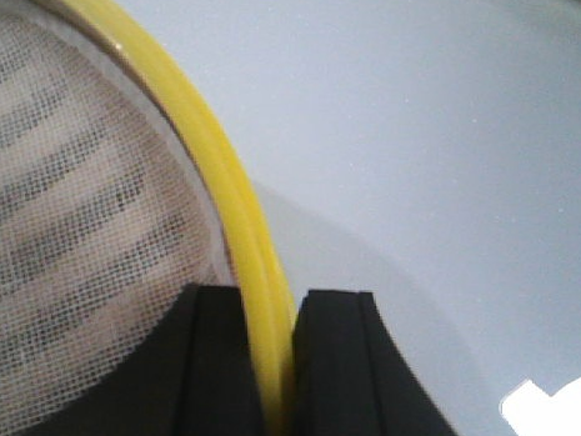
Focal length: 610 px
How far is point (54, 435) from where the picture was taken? 7.2 cm.
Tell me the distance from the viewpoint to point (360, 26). 25.2 cm.
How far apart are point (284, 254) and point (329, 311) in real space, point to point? 12.4 cm.
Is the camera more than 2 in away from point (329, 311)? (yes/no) Yes.
